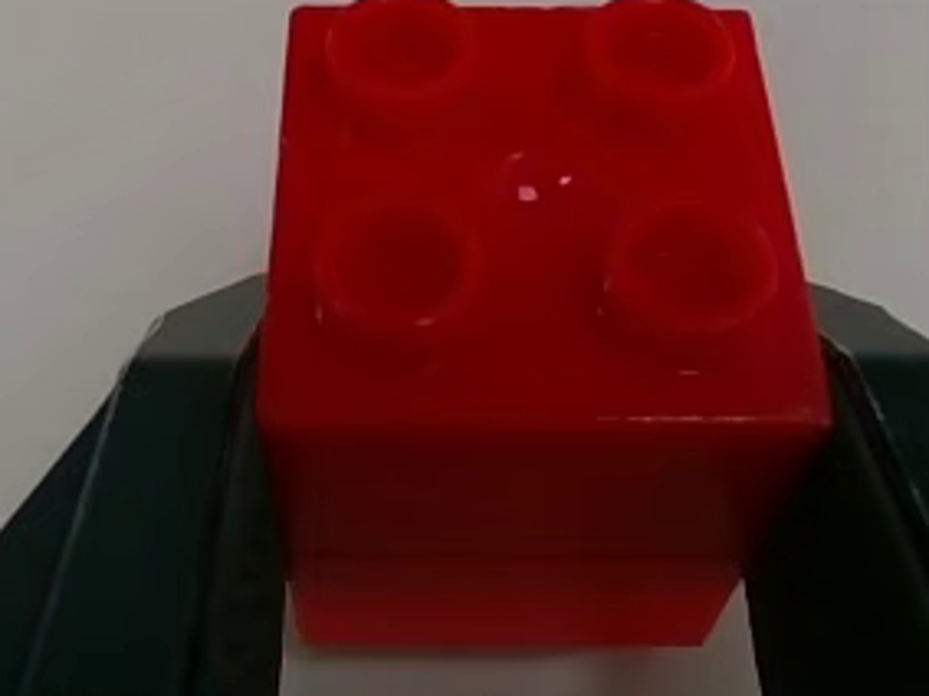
[request] How long is the red cube at x=536, y=310, in cm? Tell me briefly.
[reply] Around 4.4cm, longest side.
[request] The red cube at x=536, y=310 less wide than 4.9cm?
[reply] Yes
[request] What's the range from the camera to the red cube at x=536, y=310, in cm? Tell me briefly.
[reply] 7.3cm, roughly.
